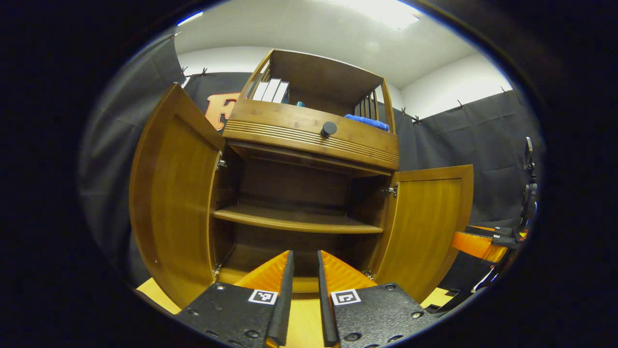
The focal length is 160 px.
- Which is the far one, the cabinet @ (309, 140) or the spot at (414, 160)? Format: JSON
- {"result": "spot at (414, 160)"}
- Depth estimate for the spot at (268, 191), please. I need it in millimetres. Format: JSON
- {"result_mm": 703}
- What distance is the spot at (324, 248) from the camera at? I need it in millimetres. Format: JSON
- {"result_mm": 761}
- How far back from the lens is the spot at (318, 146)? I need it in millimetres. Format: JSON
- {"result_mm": 402}
